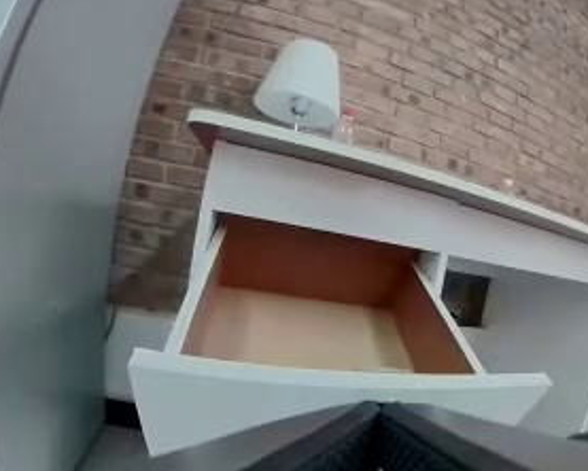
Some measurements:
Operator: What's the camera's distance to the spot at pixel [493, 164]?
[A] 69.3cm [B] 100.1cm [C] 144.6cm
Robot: [B]
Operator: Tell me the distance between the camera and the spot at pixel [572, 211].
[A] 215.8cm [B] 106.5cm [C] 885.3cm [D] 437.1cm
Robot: [B]
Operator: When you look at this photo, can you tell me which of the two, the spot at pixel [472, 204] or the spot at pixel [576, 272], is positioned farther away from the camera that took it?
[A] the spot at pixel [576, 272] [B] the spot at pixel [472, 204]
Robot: [A]
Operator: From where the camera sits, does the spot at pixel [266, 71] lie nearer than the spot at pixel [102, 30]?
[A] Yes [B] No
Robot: [B]
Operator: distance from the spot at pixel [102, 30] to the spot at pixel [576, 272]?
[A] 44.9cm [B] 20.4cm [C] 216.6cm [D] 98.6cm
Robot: [D]
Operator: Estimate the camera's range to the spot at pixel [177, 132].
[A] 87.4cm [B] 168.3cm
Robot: [A]
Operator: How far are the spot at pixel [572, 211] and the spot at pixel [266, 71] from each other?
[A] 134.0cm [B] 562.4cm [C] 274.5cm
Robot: [A]
